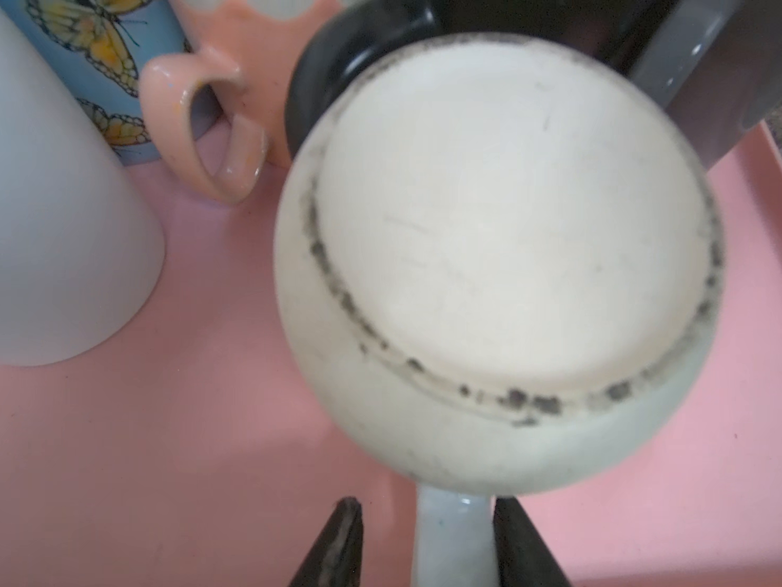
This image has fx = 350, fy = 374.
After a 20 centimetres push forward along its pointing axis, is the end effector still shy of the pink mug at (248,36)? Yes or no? No
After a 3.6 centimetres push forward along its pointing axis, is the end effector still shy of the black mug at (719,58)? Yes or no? Yes
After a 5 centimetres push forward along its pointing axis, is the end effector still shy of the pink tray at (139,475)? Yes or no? No
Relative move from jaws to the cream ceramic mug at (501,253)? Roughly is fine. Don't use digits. Right by one centimetre; up by seven centimetres; back by one centimetre
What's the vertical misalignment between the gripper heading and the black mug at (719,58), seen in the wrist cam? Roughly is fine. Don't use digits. Up by eleven centimetres
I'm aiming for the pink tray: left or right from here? Left
